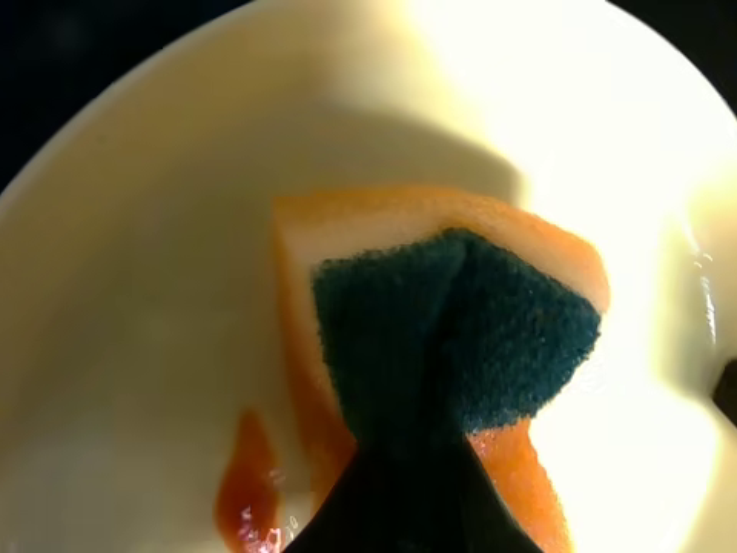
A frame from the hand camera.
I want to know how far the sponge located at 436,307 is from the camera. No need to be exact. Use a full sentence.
The sponge located at 436,307 is at a depth of 10 cm.
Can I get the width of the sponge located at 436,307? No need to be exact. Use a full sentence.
The sponge located at 436,307 is roughly 4 cm across.
